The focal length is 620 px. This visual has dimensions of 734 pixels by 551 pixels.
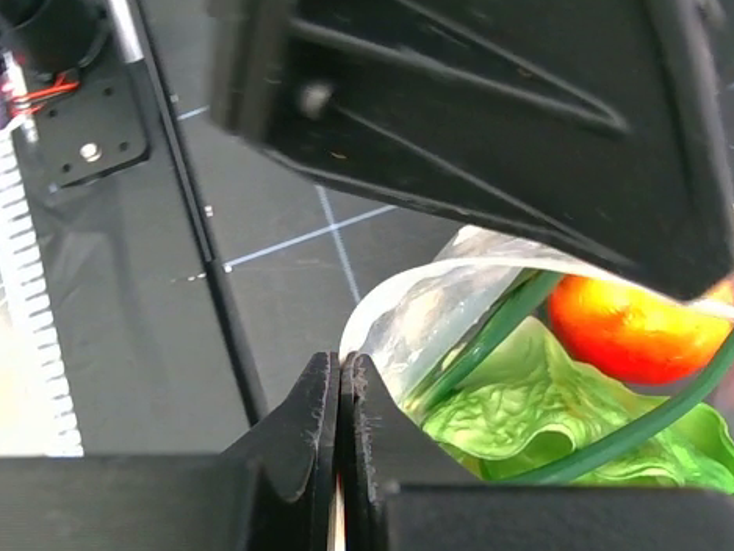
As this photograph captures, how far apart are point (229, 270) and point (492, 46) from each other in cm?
31.2

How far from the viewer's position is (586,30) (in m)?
0.078

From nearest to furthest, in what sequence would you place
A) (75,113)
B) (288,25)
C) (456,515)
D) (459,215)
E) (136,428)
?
(456,515), (288,25), (459,215), (136,428), (75,113)

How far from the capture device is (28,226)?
391mm

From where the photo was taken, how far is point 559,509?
33 millimetres

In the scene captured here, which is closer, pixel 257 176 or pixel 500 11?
pixel 500 11

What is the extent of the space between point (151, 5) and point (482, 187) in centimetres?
38.7

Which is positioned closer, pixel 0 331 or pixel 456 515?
pixel 456 515

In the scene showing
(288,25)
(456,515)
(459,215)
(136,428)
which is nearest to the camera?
(456,515)

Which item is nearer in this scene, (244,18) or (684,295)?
(244,18)

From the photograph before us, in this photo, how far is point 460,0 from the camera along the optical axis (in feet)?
0.265

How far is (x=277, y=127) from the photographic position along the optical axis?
93 millimetres

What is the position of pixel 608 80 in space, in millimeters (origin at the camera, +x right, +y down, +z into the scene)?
(32, -26, 82)

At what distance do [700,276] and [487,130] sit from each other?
0.142 feet

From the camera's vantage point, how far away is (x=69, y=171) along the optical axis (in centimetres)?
38.8

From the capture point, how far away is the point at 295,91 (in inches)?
3.51

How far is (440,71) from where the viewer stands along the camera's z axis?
0.088m

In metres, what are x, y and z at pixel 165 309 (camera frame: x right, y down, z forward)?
(-0.124, 0.021, 0.374)

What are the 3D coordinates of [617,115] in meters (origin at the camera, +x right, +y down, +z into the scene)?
(0.034, -0.022, 0.085)

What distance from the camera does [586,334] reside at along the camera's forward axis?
11.22 inches

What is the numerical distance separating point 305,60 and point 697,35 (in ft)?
0.165

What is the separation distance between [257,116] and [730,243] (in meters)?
0.075

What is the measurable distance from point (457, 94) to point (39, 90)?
1.286ft
